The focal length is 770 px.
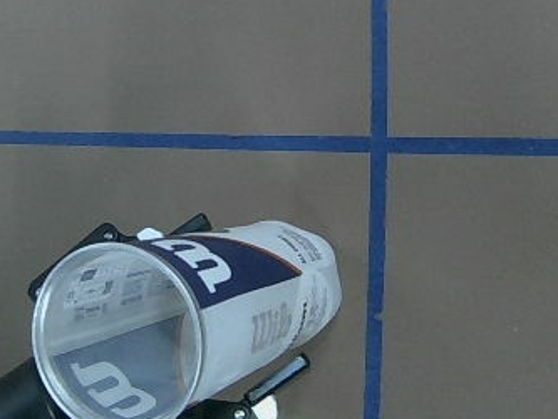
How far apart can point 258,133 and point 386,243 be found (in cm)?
10.7

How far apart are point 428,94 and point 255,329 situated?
0.664 ft

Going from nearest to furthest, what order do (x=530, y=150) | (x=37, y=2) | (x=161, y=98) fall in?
(x=530, y=150), (x=161, y=98), (x=37, y=2)

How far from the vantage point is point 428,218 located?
1.542 feet

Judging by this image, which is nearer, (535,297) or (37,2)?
(535,297)

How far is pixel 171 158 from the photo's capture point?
527mm

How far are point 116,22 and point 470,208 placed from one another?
273mm

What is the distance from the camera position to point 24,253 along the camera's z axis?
57.3cm

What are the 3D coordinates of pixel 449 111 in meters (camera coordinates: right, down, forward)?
(0.100, -0.058, 0.463)

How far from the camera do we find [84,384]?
32.8cm

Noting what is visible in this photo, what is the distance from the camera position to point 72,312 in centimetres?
33.4

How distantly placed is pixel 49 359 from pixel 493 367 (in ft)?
0.85

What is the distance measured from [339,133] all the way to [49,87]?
0.23m

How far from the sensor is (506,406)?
1.508 feet

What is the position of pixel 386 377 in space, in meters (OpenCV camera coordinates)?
(0.063, 0.100, 0.482)

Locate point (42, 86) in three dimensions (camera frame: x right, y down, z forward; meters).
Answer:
(-0.177, -0.092, 0.563)

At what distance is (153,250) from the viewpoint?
31.0 cm

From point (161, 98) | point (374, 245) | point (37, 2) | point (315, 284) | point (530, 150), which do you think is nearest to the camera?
point (315, 284)

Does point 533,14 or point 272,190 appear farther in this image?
point 272,190

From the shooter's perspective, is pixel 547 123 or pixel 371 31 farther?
pixel 371 31

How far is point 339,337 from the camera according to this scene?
1.611ft

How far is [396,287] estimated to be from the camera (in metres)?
0.48

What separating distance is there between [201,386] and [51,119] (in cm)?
32.4
